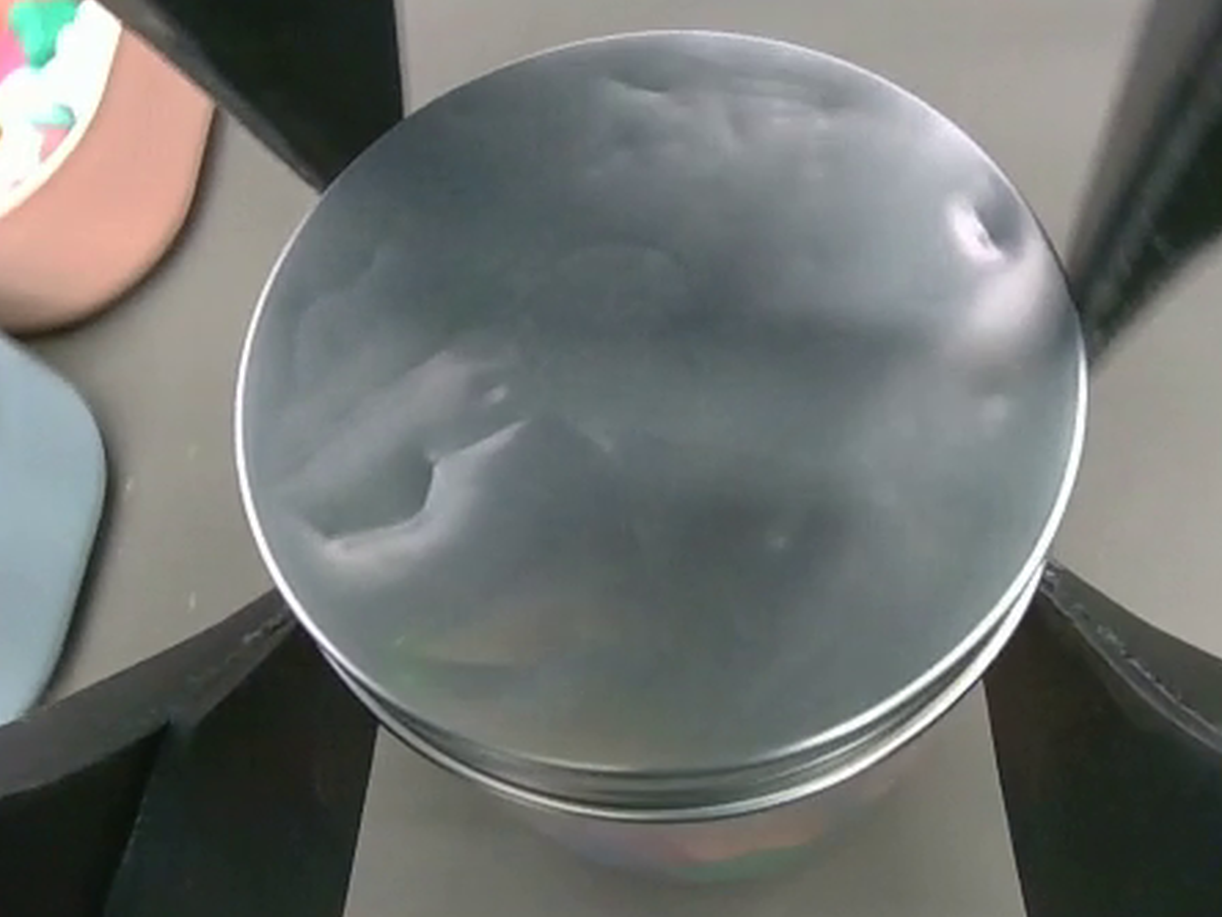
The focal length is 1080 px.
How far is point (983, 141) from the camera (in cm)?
23.3
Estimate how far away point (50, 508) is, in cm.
21.7
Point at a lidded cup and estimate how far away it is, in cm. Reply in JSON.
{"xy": [664, 400], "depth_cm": 10.0}
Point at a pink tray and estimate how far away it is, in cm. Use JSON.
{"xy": [108, 207], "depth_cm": 24.0}
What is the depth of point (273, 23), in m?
0.122
